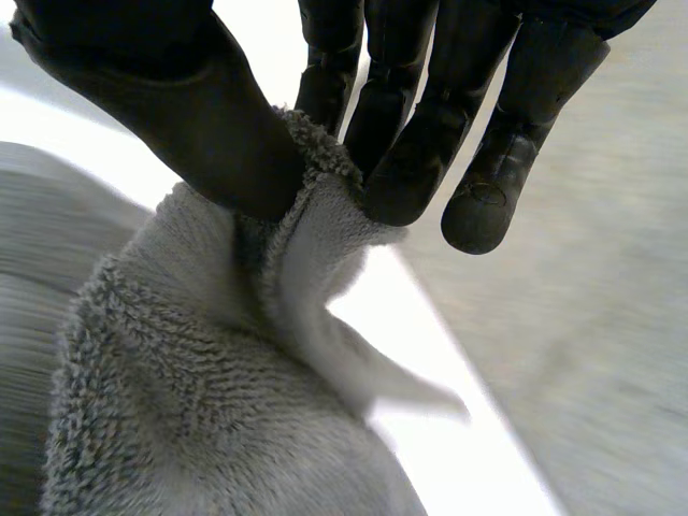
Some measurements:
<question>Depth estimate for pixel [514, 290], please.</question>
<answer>From where the picture was taken, pixel [514, 290] is about 58.0 cm away.</answer>
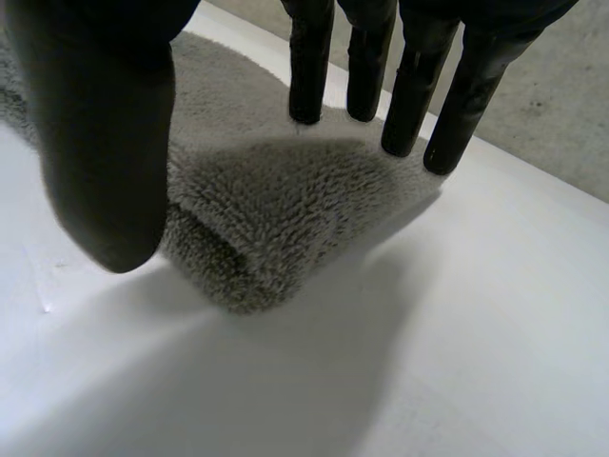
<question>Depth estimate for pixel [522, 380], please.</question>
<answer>From where the picture was taken, pixel [522, 380] is about 25.0 cm away.</answer>
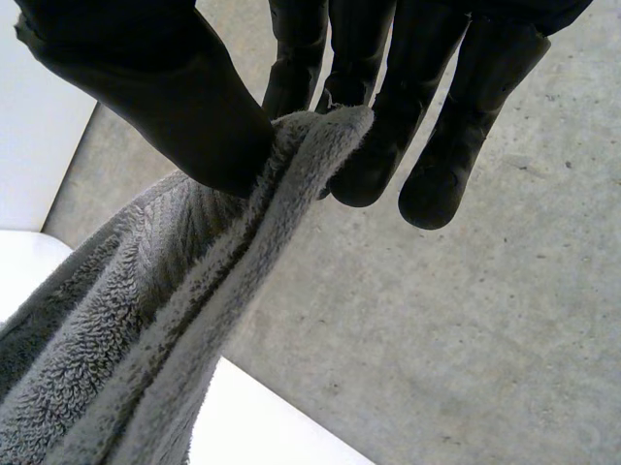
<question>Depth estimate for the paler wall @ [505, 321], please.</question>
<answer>From where the picture was taken, the paler wall @ [505, 321] is about 61.7 cm away.</answer>
